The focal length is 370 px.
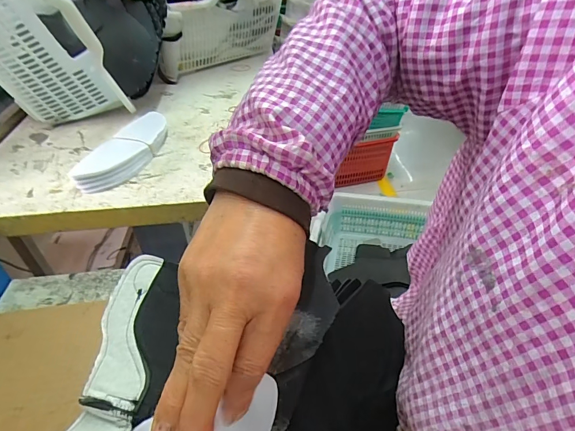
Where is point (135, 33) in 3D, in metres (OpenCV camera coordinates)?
(-0.315, -0.377, 0.775)

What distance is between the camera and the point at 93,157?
587 mm

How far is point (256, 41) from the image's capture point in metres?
1.05

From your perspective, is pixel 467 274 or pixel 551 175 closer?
pixel 551 175

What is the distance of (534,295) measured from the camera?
0.616 feet

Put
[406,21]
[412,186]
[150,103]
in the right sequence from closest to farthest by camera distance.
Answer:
[406,21]
[150,103]
[412,186]

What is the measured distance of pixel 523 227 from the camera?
0.666 feet

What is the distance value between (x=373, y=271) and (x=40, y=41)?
95.7 centimetres

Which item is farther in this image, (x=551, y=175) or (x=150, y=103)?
(x=150, y=103)

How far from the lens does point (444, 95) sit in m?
0.29

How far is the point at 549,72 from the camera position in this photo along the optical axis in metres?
0.22

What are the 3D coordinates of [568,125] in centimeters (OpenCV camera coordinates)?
(14.0, -4.5, 18.5)

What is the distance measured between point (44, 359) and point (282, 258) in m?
0.39

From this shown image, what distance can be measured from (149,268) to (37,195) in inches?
12.70

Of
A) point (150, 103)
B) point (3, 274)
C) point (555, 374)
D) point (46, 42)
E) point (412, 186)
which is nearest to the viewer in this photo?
point (555, 374)

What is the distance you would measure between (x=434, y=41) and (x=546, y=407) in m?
0.24

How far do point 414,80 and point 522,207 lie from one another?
0.14 meters

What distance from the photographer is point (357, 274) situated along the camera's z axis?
1.13m

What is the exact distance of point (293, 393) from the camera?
305 mm

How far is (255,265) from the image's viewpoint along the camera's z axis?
19.7 cm

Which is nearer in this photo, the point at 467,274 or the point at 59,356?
the point at 467,274

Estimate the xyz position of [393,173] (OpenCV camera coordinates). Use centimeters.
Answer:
(53.7, -21.2, 188.3)

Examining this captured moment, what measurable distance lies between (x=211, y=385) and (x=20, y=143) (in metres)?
0.73
